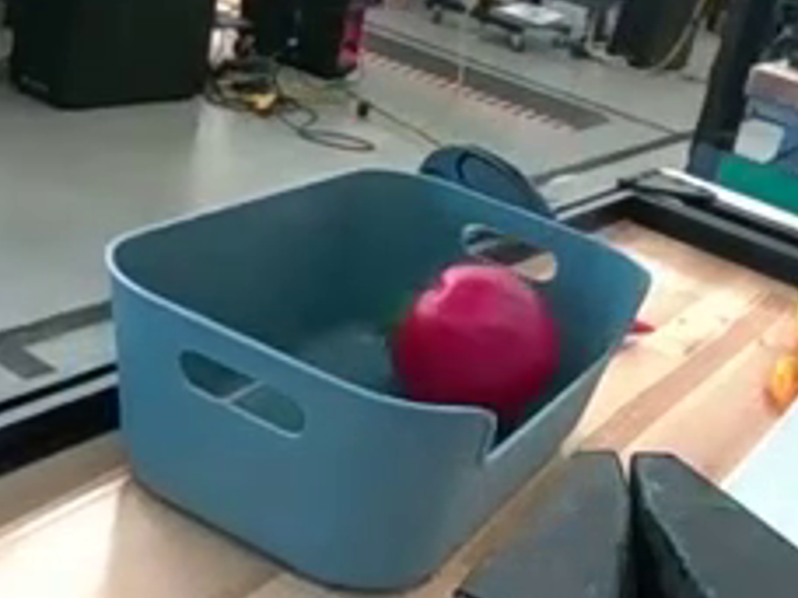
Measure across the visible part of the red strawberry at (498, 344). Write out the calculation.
Physical size ≈ 6.1 cm
Opposite edges: (402, 317), (554, 360)
Size in the image = sqrt((554 - 402)^2 + (360 - 317)^2) = 158 px
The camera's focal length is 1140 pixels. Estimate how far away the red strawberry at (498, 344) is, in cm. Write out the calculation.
Depth = focal length * physical size / size in the image = 1140 * 6.1 / 158 = 44.0 cm
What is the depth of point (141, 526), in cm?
36.8
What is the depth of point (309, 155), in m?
3.80
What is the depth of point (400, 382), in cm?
45.5
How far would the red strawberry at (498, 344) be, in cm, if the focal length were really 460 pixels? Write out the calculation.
Depth = focal length * physical size / size in the image = 460 * 6.1 / 158 = 17.8 cm
